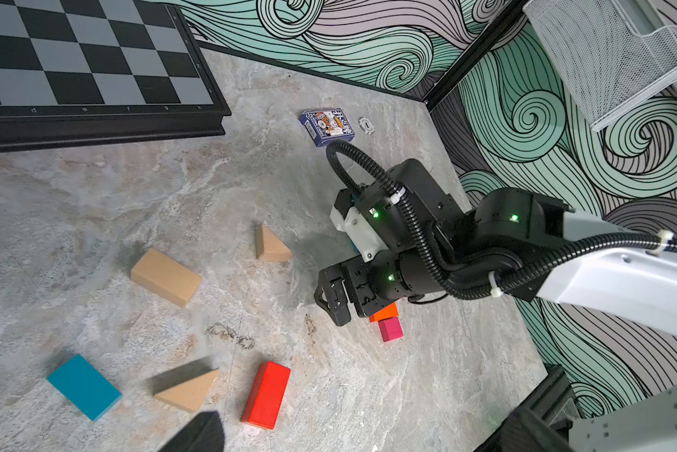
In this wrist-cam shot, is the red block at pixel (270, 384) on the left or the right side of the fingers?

left

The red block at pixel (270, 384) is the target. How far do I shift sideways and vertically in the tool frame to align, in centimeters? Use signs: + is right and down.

-9.8, 18.8

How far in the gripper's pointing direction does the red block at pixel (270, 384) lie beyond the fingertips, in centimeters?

17.5

